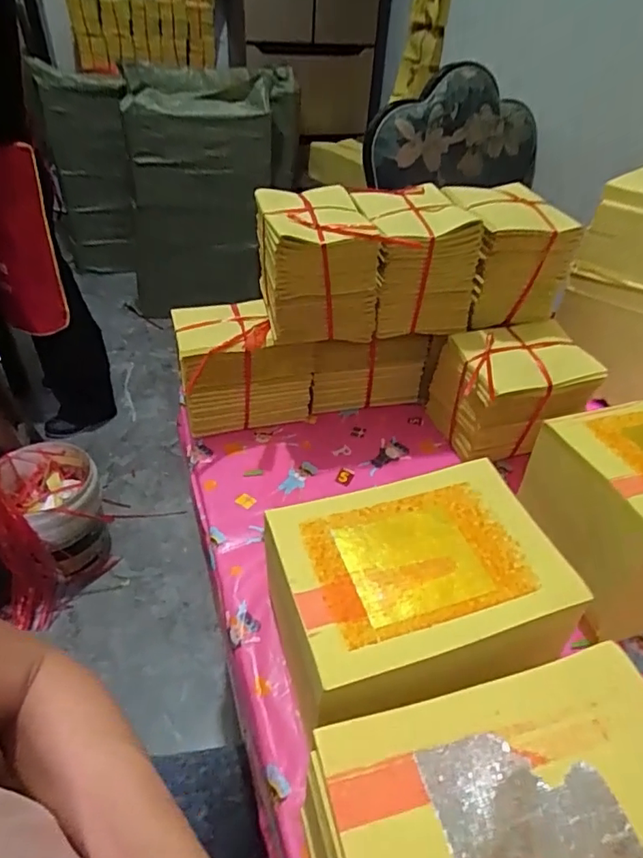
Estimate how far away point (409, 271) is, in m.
0.647
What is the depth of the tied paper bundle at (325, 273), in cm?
66.5
